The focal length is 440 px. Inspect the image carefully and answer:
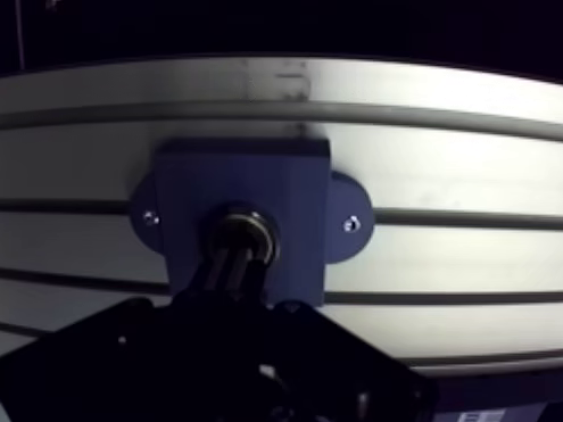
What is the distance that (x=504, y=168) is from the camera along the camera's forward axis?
0.190 metres

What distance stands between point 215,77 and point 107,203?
0.092 metres

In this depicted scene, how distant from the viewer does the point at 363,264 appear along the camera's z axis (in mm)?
219

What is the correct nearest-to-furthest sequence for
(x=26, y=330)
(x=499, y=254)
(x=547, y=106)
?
(x=547, y=106) → (x=499, y=254) → (x=26, y=330)

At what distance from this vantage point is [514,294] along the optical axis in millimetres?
228

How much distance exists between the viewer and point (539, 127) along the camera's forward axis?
18.5 cm

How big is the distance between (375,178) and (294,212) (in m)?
0.044

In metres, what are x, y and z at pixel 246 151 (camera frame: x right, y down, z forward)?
(-0.014, -0.024, 0.178)

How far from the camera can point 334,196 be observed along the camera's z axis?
0.643ft

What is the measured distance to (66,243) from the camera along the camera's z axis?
0.230 meters

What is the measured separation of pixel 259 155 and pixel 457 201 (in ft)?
0.324

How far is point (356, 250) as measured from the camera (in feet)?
0.668

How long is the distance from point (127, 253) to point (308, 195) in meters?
0.112

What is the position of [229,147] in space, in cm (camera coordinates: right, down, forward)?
(-2.2, -2.7, 18.3)

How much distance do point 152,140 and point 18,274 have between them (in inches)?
5.66

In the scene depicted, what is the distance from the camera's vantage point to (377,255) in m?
0.216

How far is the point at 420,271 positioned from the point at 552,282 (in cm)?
8.5

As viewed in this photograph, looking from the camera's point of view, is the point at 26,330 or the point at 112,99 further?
the point at 26,330

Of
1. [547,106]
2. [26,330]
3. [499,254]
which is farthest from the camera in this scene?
[26,330]

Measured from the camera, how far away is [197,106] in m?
0.195

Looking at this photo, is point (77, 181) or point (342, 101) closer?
point (342, 101)

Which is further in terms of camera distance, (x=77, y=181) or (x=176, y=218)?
(x=77, y=181)

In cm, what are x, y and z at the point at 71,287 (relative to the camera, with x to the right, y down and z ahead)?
(-13.0, 4.6, 24.4)
